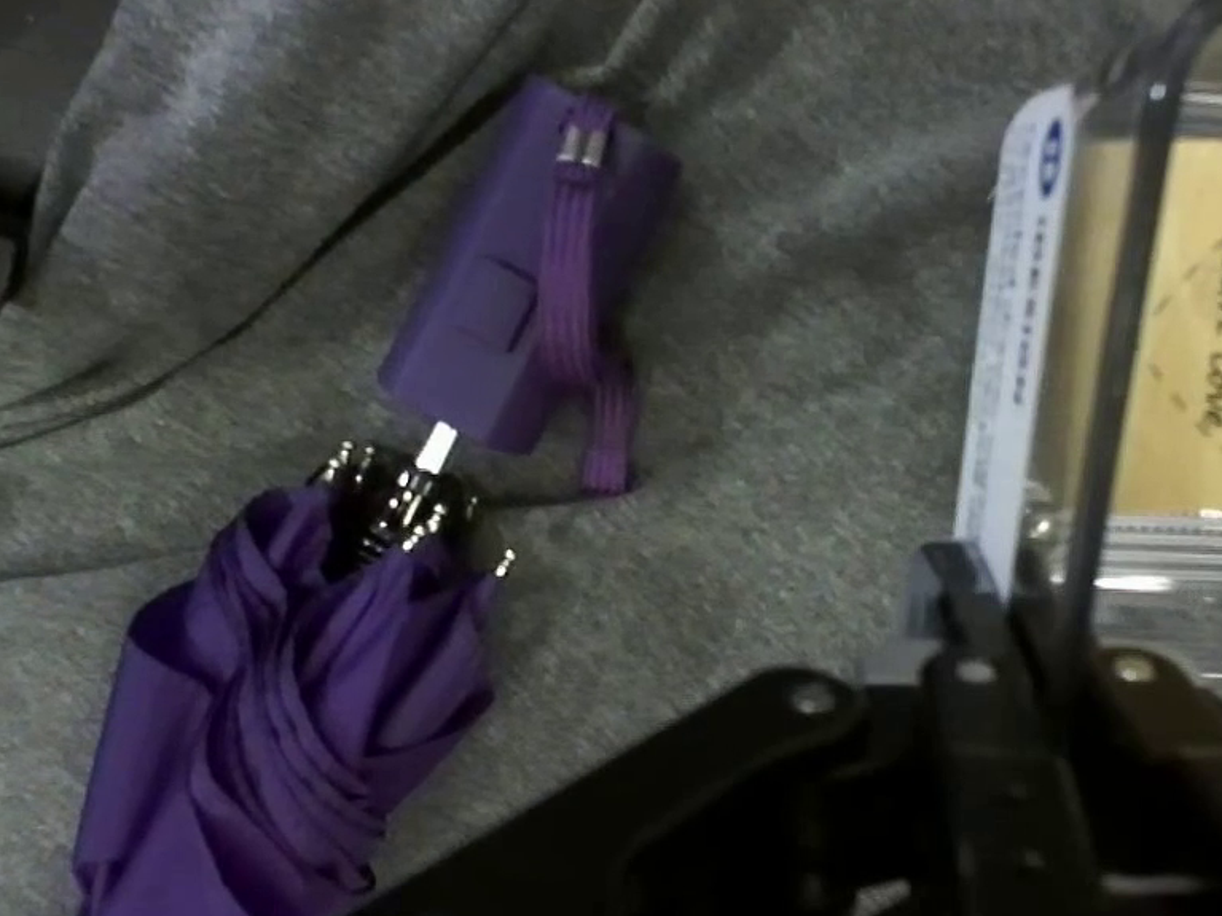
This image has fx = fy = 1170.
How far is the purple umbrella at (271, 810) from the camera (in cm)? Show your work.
Actual size ~ 6.8 cm
Endpoints: (108, 708), (372, 874)
Size in the image = sqrt((372 - 108)**2 + (874 - 708)**2) = 312 px
Depth = focal length * actual size / size in the image = 1170 * 6.8 / 312 = 25.5 cm
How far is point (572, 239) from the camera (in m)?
0.226
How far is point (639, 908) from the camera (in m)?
0.094
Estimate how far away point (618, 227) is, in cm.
24.2
